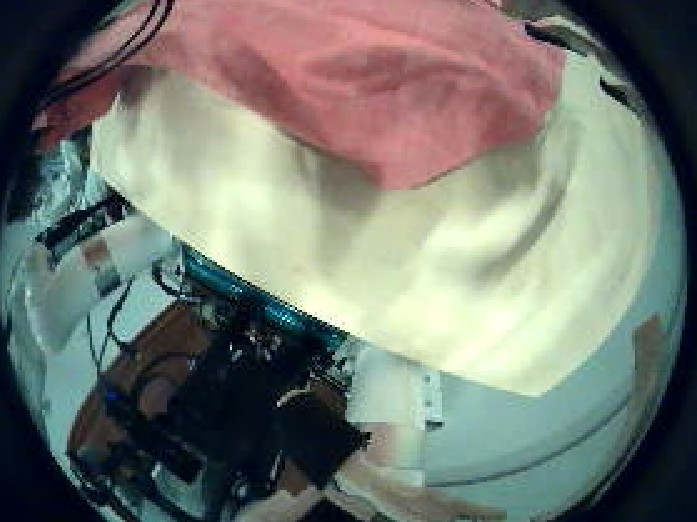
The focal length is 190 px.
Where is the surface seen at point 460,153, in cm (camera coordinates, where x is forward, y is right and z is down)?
(9.5, 6.9, -6.6)

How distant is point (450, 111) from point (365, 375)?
25.6cm

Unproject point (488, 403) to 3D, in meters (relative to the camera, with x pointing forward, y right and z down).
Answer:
(0.634, 0.693, 0.689)

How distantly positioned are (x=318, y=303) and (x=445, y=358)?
0.517ft

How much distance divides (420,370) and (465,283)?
0.13 metres

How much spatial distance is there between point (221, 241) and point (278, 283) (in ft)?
0.25

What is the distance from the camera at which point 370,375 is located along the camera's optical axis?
0.645ft

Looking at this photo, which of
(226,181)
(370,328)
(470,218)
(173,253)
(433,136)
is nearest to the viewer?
(433,136)

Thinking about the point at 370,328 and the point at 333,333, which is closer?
the point at 370,328

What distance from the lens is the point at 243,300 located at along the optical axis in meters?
0.28

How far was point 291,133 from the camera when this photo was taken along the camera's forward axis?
0.372 feet

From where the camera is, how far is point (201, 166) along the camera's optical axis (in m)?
0.14

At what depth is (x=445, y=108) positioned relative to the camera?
0.272 feet

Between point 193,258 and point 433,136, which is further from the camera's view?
point 193,258

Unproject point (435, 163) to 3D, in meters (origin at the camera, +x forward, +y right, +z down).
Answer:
(0.103, 0.055, -0.061)

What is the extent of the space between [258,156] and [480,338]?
26.5 cm

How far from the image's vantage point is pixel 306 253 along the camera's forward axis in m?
0.16

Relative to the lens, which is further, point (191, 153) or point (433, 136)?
point (191, 153)

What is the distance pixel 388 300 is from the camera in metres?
0.16

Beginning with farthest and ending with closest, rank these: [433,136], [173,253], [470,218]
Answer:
[173,253]
[470,218]
[433,136]

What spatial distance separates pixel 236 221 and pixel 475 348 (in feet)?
0.92

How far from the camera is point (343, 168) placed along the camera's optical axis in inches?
4.72

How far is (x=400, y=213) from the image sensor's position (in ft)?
0.41
